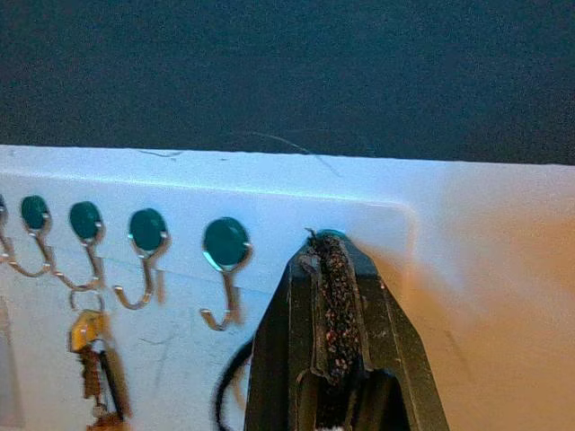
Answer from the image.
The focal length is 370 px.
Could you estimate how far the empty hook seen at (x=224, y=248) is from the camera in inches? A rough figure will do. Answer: About 5 inches
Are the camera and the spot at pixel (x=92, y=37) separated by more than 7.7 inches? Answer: Nope
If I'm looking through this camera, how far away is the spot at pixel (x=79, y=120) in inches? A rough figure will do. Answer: About 6 inches
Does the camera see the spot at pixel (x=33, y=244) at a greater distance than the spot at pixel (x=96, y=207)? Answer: Yep
